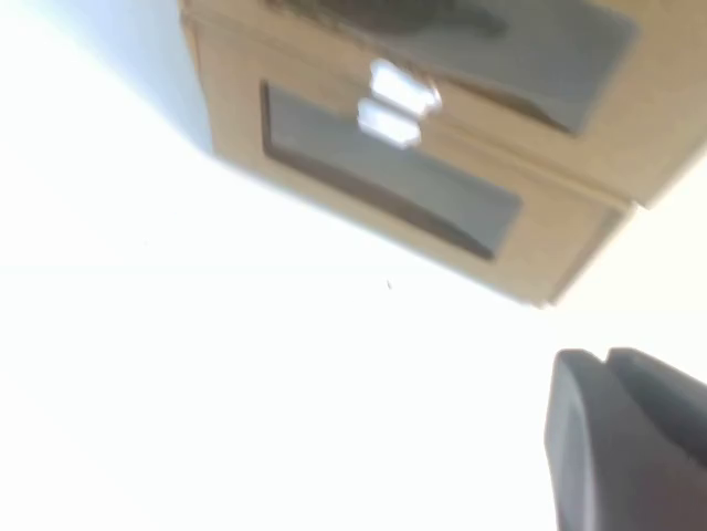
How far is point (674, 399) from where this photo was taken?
0.294 feet

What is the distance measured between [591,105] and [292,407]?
0.25 m

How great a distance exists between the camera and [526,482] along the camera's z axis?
0.41m

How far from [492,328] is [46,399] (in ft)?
0.98

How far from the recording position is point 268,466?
16.30 inches

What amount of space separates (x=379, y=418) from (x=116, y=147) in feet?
0.95

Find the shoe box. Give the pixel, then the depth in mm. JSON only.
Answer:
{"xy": [663, 111], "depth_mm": 282}

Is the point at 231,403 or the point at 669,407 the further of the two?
the point at 231,403

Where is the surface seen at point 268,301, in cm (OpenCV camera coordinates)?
(-5.3, 2.0, 46.3)

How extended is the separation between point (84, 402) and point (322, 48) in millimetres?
271

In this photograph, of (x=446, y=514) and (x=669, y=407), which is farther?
(x=446, y=514)

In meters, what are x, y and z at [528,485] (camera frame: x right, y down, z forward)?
(0.111, 0.129, 0.407)

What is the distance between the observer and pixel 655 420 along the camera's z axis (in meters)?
0.08

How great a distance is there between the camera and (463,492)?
0.40m

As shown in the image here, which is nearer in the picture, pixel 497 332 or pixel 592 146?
pixel 592 146

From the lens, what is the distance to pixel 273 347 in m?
0.45

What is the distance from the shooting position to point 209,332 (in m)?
0.45

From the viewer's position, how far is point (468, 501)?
395 mm
